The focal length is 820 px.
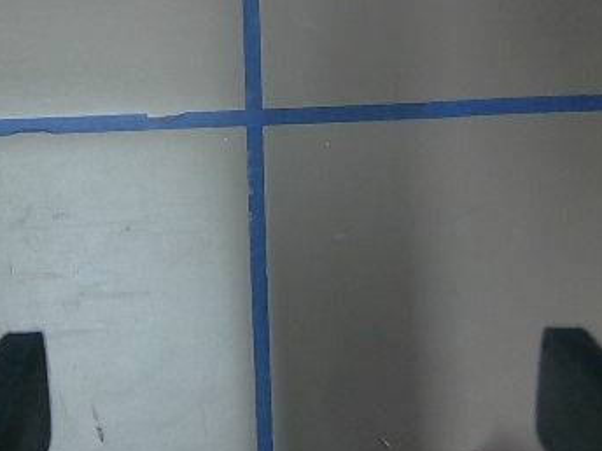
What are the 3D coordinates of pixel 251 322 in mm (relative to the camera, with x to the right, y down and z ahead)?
(-31, 59, 508)

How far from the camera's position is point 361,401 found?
1.721 ft

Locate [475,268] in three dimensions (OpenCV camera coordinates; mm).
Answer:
(105, 25, 513)

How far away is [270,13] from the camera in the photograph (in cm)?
47.0

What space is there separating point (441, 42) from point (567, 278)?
6.49 inches

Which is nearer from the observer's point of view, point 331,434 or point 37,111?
point 37,111

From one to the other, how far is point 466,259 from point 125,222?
0.208 metres

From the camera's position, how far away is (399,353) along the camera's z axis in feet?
1.708

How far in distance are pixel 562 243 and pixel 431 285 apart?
0.083m

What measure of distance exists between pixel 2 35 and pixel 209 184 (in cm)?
14.9

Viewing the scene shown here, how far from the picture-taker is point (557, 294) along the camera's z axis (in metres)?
0.522

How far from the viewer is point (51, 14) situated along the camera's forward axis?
458 millimetres

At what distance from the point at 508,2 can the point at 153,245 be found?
25.5 cm

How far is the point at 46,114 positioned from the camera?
18.50 inches

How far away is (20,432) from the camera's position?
0.126 metres

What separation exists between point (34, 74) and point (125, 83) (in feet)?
0.176

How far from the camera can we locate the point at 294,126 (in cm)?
48.5

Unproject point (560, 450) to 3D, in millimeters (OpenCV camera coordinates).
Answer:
(42, 37, 142)

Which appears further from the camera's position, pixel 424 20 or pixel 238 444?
pixel 238 444

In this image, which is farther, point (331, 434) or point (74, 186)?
point (331, 434)

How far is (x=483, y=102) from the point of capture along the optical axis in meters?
0.493
